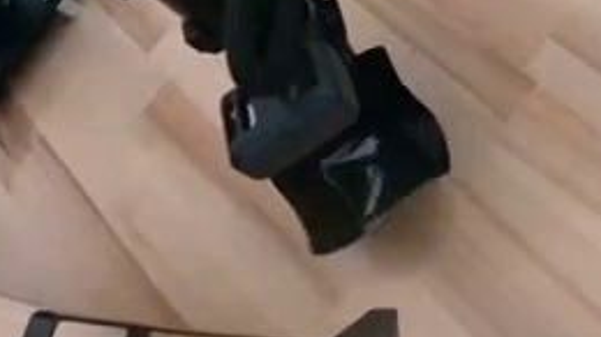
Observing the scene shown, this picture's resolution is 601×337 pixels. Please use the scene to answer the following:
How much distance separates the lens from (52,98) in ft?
1.884

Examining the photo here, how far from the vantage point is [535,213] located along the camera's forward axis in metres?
0.357

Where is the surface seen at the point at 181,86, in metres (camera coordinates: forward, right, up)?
(0.511, -0.074, 0.052)

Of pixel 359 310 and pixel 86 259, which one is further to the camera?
pixel 86 259

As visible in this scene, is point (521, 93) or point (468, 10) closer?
point (521, 93)

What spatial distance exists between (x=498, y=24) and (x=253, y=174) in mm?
176

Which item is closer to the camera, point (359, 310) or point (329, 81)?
point (329, 81)

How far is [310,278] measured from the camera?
41.5cm

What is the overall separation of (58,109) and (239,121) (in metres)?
0.299

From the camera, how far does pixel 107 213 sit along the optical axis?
1.678 feet

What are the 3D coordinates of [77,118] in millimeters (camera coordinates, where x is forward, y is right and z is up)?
(553, -148, 33)

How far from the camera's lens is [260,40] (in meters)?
0.305

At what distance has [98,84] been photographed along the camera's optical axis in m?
0.554

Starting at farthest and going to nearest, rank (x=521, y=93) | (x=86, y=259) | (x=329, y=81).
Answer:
1. (x=86, y=259)
2. (x=521, y=93)
3. (x=329, y=81)

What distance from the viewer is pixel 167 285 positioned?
46.7 centimetres

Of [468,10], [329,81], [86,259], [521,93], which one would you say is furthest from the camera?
[86,259]

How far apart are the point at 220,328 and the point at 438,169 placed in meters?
0.168

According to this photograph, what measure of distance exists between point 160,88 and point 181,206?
0.287ft

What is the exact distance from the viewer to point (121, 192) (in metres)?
0.511

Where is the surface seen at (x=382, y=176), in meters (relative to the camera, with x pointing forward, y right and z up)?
(0.337, 0.038, -0.004)

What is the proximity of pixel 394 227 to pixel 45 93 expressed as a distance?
11.95 inches

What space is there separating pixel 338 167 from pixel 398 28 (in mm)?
137

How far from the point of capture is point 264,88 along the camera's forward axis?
11.87 inches
